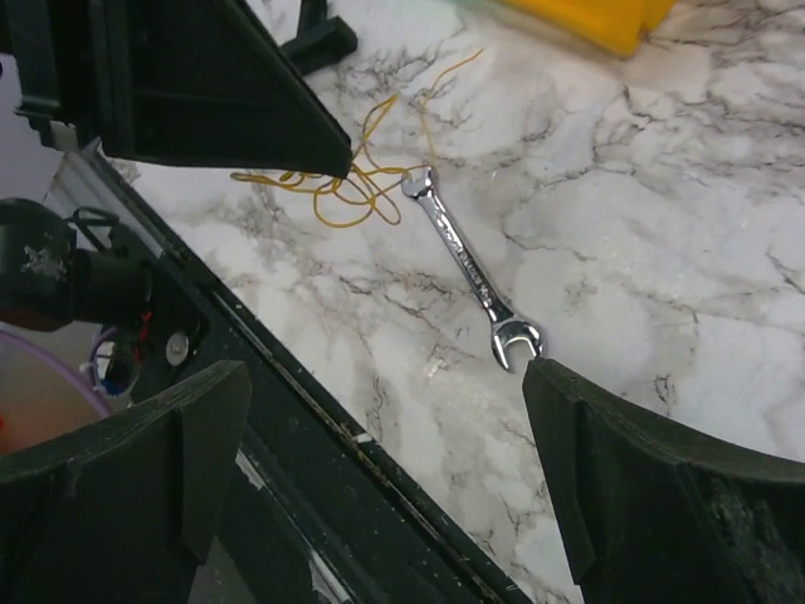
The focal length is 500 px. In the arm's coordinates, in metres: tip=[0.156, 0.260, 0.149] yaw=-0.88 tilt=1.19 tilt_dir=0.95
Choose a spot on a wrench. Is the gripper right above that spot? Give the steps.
Wrench: at (512, 327)
Going straight down, the gripper lands at: (531, 392)
Gap right in the picture: about -0.007 m
Gap up in the picture: about 0.034 m
Picture right, in the arm's axes = (cos(yaw), sin(yaw)) = (cos(-0.88), sin(-0.88)) = (0.637, -0.771)
Picture up, in the arm's axes = (-sin(yaw), cos(yaw)) = (0.771, 0.637)
Move = gap right * picture right + gap up * picture up = -0.007 * (0.637, -0.771) + 0.034 * (0.771, 0.637) = (0.022, 0.027) m
Target = tip + move = (0.156, 0.260) + (0.022, 0.027) = (0.178, 0.287) m
Length of the move = sqrt(0.022^2 + 0.027^2) = 0.035 m
Lined up (within 0.02 m)? 0.035 >= 0.02, so no
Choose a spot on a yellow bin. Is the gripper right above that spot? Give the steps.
Yellow bin: at (613, 24)
Going straight down, the gripper lands at: (531, 392)
Gap right in the picture: about 0.067 m
Gap up in the picture: about 0.167 m
Picture right, in the arm's axes = (cos(yaw), sin(yaw)) = (cos(-0.88), sin(-0.88)) = (0.637, -0.771)
Picture up, in the arm's axes = (-sin(yaw), cos(yaw)) = (0.771, 0.637)
Move = gap right * picture right + gap up * picture up = 0.067 * (0.637, -0.771) + 0.167 * (0.771, 0.637) = (0.171, 0.055) m
Target = tip + move = (0.156, 0.260) + (0.171, 0.055) = (0.327, 0.315) m
Length of the move = sqrt(0.171^2 + 0.055^2) = 0.180 m
Lined up (within 0.02 m)? 0.180 >= 0.02, so no
